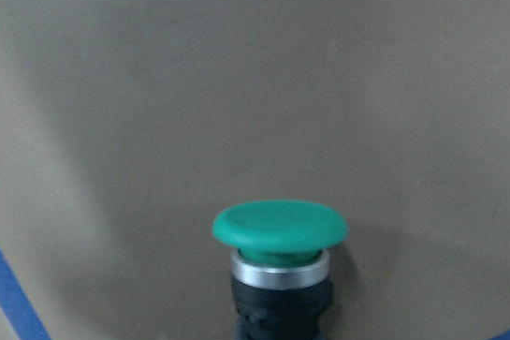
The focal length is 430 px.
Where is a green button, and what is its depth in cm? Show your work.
Position in the image: (277, 233)
Endpoints: (213, 233), (346, 233)
Apparent size = 346 - 213 = 133 px
Physical size: about 3.9 cm
Depth = focal length * physical size / apparent size = 430 * 3.9 / 133 = 12.6 cm
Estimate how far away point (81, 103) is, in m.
0.143
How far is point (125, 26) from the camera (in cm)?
14.0
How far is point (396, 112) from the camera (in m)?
0.152
